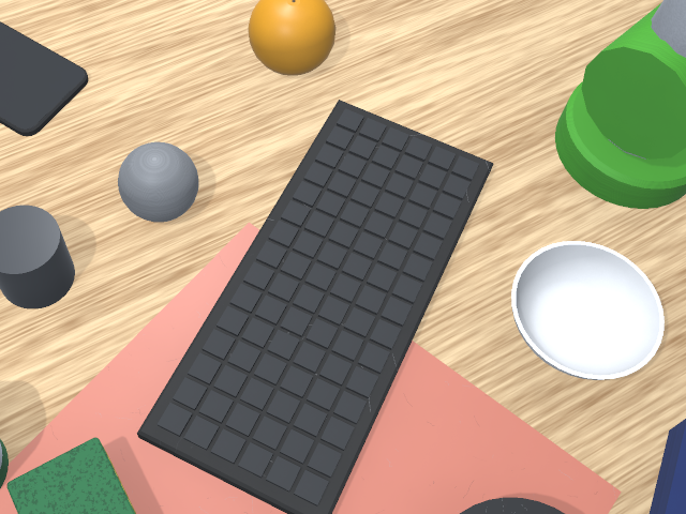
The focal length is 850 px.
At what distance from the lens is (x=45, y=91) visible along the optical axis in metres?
0.653

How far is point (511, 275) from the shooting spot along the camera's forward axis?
61.9 centimetres

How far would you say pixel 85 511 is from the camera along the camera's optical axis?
47.5cm

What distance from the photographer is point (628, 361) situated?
1.882ft

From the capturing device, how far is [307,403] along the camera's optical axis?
1.780ft

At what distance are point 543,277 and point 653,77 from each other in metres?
0.151

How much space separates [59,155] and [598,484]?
0.446 metres

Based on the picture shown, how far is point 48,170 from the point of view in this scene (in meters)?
0.628

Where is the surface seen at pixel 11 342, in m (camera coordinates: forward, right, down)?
(0.560, -0.222, 0.057)

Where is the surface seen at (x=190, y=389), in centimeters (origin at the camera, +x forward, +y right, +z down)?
(53.7, -9.7, 8.4)

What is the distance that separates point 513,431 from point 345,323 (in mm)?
130

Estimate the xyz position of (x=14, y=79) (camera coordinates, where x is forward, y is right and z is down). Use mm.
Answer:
(656, -258, -139)

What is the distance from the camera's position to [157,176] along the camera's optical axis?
57.0cm

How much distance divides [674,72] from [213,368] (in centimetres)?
34.7

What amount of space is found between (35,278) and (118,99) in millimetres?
189

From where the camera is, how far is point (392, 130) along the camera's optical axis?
65.1cm

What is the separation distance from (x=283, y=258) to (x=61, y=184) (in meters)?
0.179

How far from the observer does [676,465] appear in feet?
1.748
